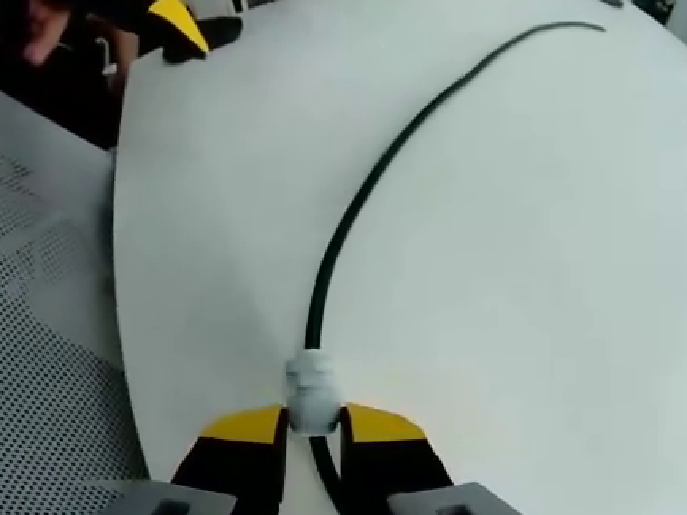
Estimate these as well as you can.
Out of pixel (134, 311) and the gland near (311, 390), closest to the camera is the gland near (311, 390).
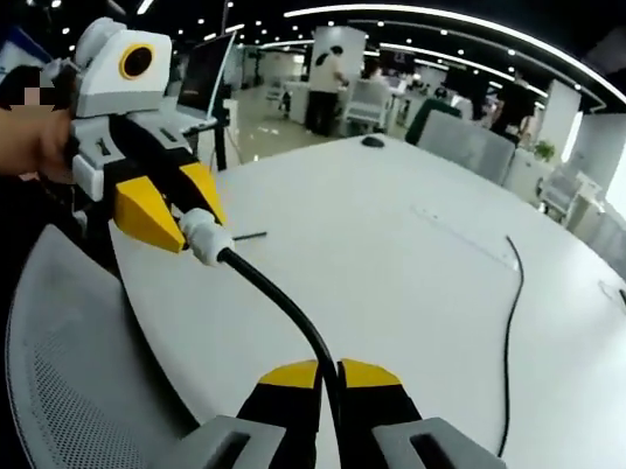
Out of pixel (529, 243) and pixel (331, 82), closest to the camera is pixel (529, 243).
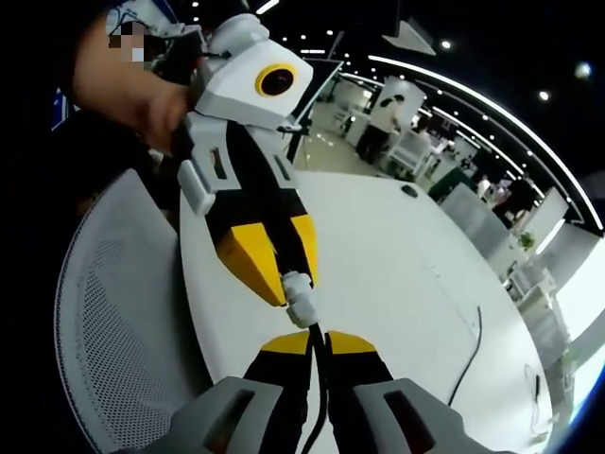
Out of the gland near (298, 294) and pixel (433, 285), closest to the camera is the gland near (298, 294).
